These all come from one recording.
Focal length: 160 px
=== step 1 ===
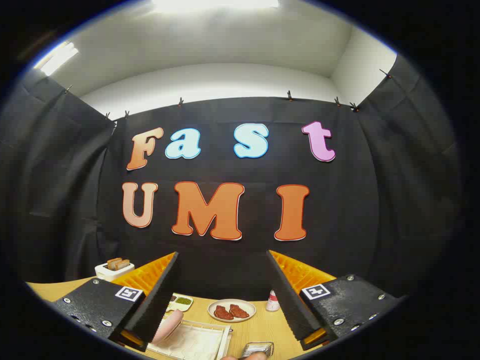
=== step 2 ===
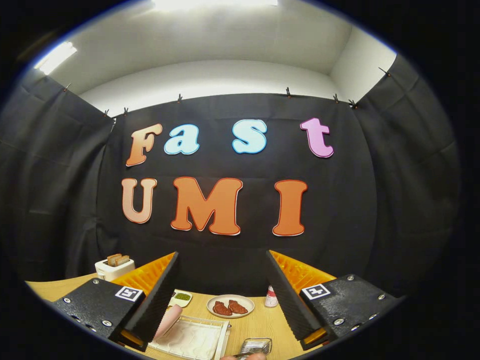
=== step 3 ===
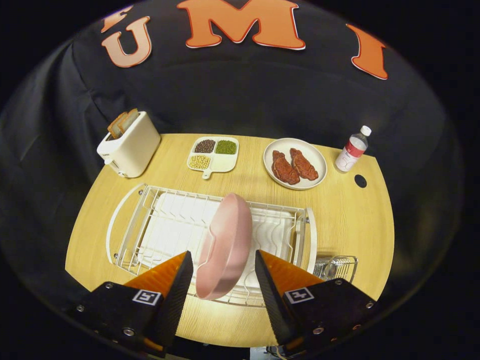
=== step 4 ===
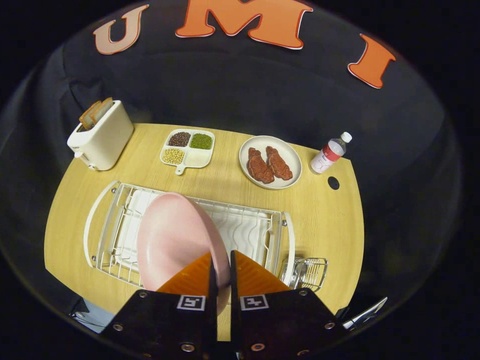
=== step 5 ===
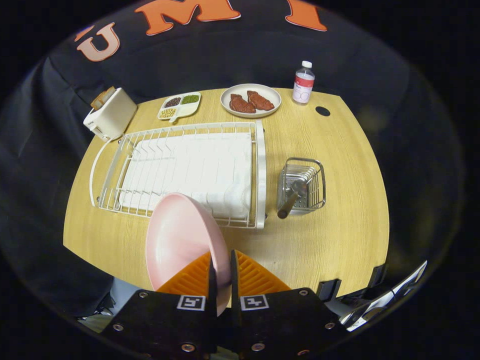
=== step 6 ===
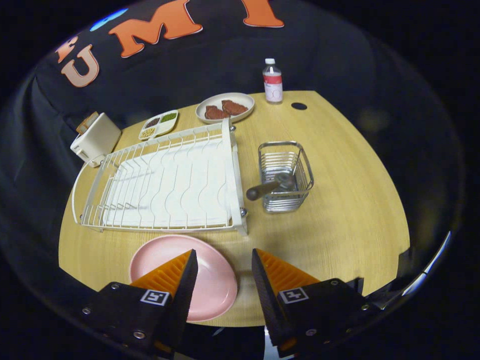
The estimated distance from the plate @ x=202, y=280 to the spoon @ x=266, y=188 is 0.202 m.
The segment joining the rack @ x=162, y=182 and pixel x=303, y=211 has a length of 0.313 m.
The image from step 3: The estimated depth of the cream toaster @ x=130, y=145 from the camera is 0.376 m.
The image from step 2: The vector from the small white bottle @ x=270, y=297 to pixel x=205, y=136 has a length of 0.931 m.
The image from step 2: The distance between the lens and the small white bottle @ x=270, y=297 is 0.462 m.
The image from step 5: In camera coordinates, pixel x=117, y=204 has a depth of 0.352 m.
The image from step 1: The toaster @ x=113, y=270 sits 0.416 m from the camera.
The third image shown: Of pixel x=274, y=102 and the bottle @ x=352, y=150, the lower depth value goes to the bottle @ x=352, y=150.
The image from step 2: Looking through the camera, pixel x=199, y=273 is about 0.665 m away.
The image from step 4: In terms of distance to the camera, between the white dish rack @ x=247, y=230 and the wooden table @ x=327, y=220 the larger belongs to the wooden table.
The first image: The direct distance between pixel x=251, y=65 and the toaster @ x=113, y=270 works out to 1.842 m.
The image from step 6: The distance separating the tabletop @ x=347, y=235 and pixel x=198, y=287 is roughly 0.281 m.
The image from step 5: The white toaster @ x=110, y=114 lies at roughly 0.384 m from the camera.
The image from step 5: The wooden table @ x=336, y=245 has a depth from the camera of 0.289 m.
